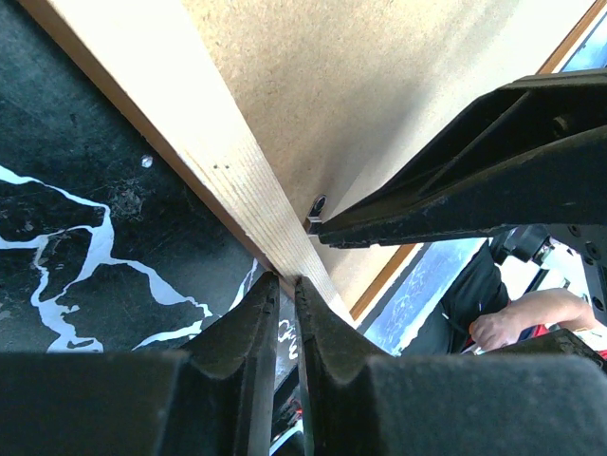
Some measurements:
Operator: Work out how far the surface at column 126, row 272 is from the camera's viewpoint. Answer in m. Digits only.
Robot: 0.107
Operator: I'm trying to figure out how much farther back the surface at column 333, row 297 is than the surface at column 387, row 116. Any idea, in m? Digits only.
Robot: 0.040
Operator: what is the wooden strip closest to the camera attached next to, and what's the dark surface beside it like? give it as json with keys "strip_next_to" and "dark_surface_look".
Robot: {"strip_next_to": "flat tan panel", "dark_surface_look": "black with white vein-like streaks"}
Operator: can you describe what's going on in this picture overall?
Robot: a close-up, tilted view shows a flat tan panel with pale wooden strips along its edges, resting over a dark surface with white vein-like streaks. black gripper parts reach in from the right and bottom, close to one of the strips. off to the right, part of a person's arm and hand can be seen near some black equipment.
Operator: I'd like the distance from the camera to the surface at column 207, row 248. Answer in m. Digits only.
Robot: 0.129
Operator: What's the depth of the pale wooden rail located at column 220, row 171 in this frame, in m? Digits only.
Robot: 0.084
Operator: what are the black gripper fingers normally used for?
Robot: they're used for grabbing and holding things.
